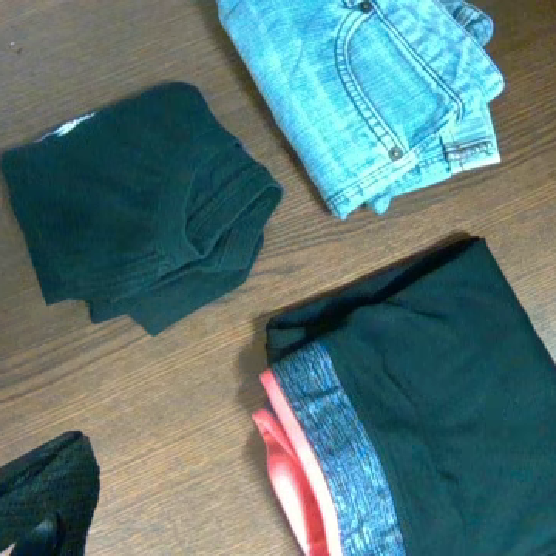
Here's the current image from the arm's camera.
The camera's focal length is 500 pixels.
Query: If the hand keeps moving straight where it points, how far until the fingertips are level with the blue garment located at (377, 76)?
Result: roughly 12.0 inches
Query: teleop check: sideways distance from claw to the black garment located at (453, 383)?
Result: 3.1 inches to the right
Query: The blue garment located at (377, 76) left of the gripper? Yes or no?
Result: no
Query: What is the forward (approach-axis) distance from the jaw tips to the black garment located at (453, 383)?
Result: roughly 8.0 inches
Query: Is the blue garment located at (377, 76) higher or lower than the gripper's aim point in the wrist camera, and by what distance?
Result: 2.1 inches up
